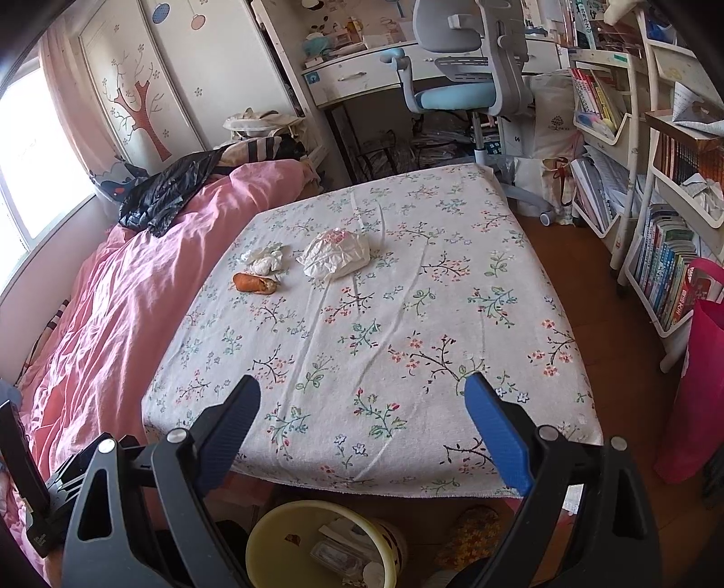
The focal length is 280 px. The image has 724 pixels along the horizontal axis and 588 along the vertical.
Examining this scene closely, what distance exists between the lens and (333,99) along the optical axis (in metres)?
1.030

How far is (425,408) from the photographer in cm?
19.1

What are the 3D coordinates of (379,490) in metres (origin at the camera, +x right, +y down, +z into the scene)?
(0.015, 0.157, 0.196)

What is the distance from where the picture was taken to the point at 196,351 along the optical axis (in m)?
0.327

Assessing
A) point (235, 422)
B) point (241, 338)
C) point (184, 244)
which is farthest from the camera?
point (184, 244)

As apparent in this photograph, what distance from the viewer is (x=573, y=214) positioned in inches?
31.86

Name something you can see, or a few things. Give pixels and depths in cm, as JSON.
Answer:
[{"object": "desk", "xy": [452, 317], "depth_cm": 24.2}, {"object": "floral cloth", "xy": [407, 317], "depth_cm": 26.1}, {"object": "crumpled white wrapper", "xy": [337, 253], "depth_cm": 33.7}]

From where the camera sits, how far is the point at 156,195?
939mm

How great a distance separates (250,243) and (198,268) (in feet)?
0.383

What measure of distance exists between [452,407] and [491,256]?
176mm

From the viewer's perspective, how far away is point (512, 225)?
300 mm

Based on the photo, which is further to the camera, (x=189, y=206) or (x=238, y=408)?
(x=189, y=206)

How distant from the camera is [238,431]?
0.281 ft

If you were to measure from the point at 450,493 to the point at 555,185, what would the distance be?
1.051 m

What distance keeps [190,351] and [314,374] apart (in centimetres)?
21.1

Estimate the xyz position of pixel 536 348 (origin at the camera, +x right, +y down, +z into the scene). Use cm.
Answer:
(13.9, 3.5, 18.8)

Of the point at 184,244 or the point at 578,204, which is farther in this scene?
the point at 578,204

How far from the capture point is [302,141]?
1.077m
